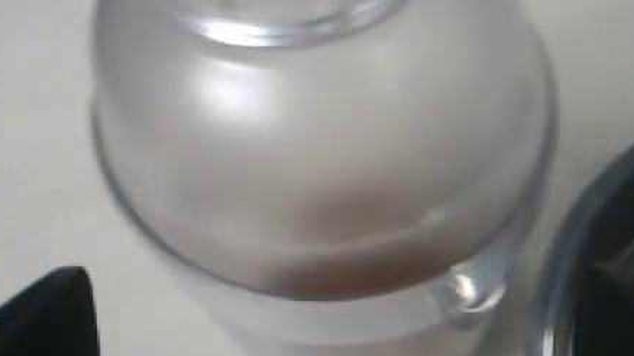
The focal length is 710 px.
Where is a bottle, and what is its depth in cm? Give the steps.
Pixel: (323, 100)
Edge pixels: (96, 125), (553, 100)
Size in pixels = sqrt((553 - 96)^2 + (125 - 100)^2) = 458 px
Physical size ≈ 20.6 cm
Depth = focal length * physical size / size in pixels = 710 * 20.6 / 458 = 31.9 cm
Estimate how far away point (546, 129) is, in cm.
30.7
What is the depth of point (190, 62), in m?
0.34
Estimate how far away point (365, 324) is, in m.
0.27
